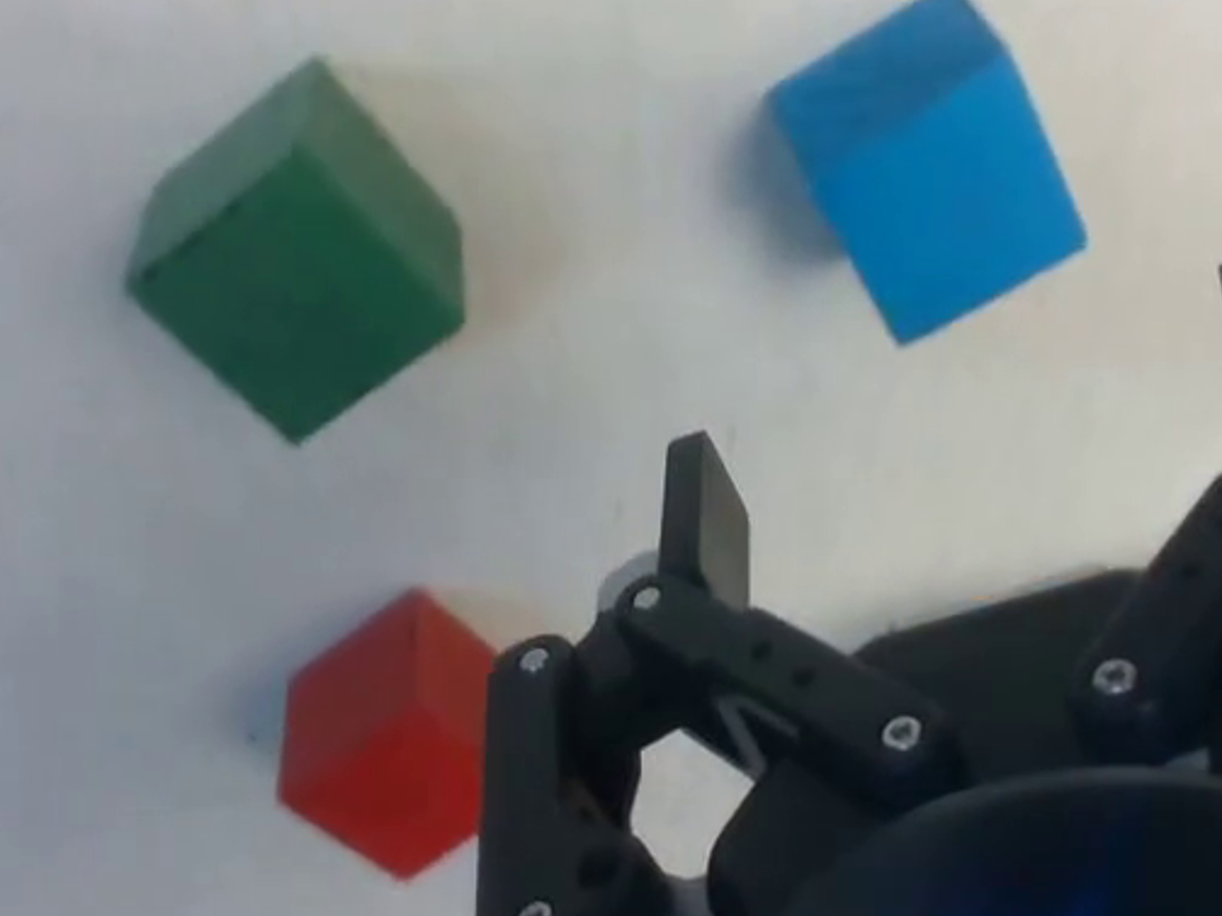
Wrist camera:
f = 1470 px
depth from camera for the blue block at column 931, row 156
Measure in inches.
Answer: about 12.4 inches
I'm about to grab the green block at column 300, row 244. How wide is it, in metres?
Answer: about 0.065 metres
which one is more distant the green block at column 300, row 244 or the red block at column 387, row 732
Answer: the red block
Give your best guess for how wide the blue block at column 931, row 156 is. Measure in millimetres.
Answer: about 49 millimetres
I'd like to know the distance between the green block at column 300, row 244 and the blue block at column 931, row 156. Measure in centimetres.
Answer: about 13.2 centimetres
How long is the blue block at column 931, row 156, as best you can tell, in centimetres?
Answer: about 6.9 centimetres
